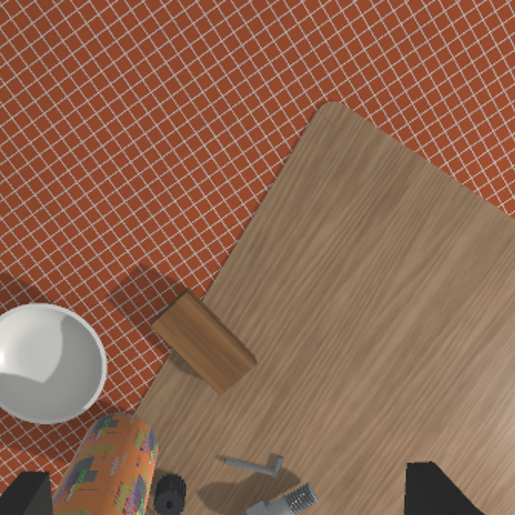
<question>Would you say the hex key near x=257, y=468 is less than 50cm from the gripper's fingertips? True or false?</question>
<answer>true</answer>
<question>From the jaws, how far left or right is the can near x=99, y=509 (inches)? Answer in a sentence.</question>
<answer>The horizontal offset in the image from the tool tip to the can near x=99, y=509 is 2.5in left.</answer>
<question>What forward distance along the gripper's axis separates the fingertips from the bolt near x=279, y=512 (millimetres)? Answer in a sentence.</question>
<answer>Along the gripper's pointing direction, the bolt near x=279, y=512 lies ahead of the fingertips by 184mm.</answer>
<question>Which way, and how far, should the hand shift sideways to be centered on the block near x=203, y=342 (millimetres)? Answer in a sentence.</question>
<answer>Lining my fingers up with the block near x=203, y=342 takes a sideways move of 15mm left.</answer>
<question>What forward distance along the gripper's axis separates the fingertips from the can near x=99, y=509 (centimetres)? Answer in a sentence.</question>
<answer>In the pointing direction, the distance still to close between the jaws and the can near x=99, y=509 is 8.6cm.</answer>
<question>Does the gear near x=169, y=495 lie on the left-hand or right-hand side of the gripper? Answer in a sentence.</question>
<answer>With respect to the fingers, the gear near x=169, y=495 is located on the left.</answer>
